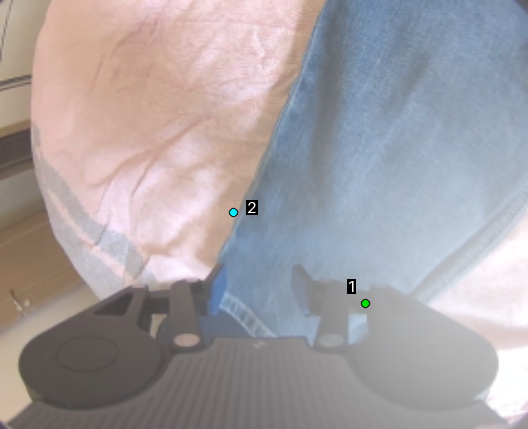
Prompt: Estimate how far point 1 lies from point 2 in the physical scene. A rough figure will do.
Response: 15 centimeters

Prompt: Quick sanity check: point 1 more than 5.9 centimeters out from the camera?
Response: yes

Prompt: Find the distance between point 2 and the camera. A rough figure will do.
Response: 22 centimeters

